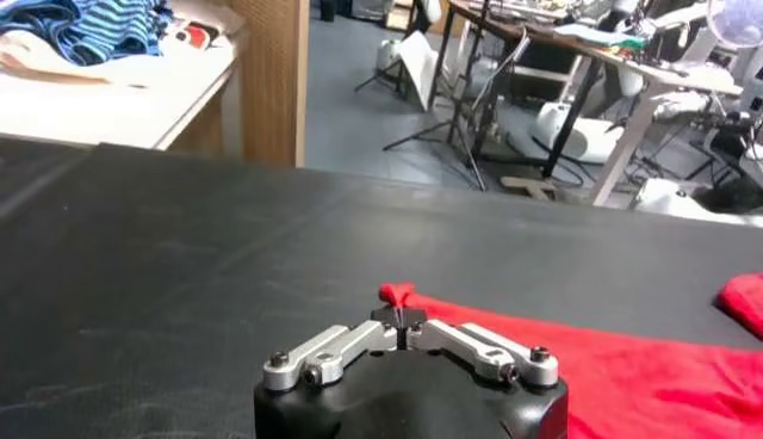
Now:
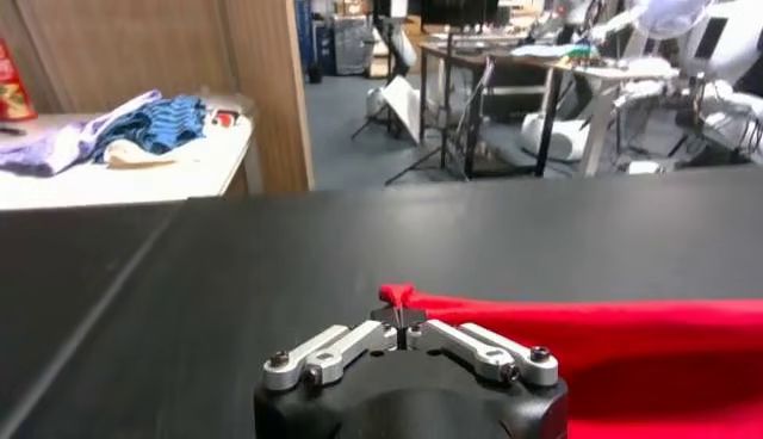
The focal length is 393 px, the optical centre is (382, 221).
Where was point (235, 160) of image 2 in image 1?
[199, 95]
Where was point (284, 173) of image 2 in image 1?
[269, 121]
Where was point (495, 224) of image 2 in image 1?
[566, 282]
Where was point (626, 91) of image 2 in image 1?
[668, 99]
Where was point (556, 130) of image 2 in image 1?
[575, 127]
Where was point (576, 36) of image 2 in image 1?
[622, 26]
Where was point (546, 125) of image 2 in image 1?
[568, 121]
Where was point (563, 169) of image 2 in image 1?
[573, 170]
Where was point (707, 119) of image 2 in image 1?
[751, 149]
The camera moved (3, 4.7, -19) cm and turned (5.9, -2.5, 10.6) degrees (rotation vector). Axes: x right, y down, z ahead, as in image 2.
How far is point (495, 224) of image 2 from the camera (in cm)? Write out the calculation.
Match in image 1: (566, 282)
Lens distortion: small
Without the rotation = (566, 282) rotated by (-5.9, 2.5, -10.6) degrees = (603, 288)
Disparity in x = 603 - 495 = 108 px
Pixels from centre = 603 - 382 = 221 px
Depth = (focal length * move right - pixels from centre * move ahead) / disparity = (393 * 3 - 221 * (-19)) / 108 = (1179 - (-4199)) / 108 = 5378 / 108 = 49.8 cm
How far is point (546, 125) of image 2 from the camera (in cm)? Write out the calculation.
Match in image 1: (568, 121)
Lens distortion: small
Without the rotation = (568, 121) rotated by (-5.9, 2.5, -10.6) degrees = (566, 128)
Disparity in x = 566 - 546 = 20 px
Pixels from centre = 566 - 382 = 184 px
Depth = (focal length * move right - pixels from centre * move ahead) / disparity = (393 * 3 - 184 * (-19)) / 20 = (1179 - (-3496)) / 20 = 4675 / 20 = 233.8 cm
